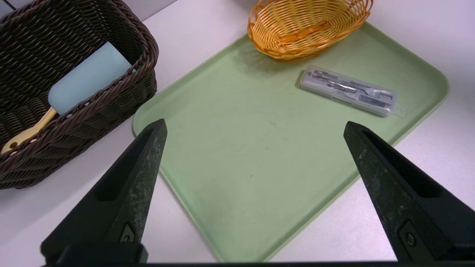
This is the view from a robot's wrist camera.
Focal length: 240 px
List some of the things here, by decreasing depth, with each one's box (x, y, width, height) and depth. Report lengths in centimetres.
orange wicker basket: [248, 0, 125, 61], 37.1 cm
dark brown wicker basket: [0, 0, 158, 189], 34.4 cm
green tray: [133, 23, 316, 238], 31.9 cm

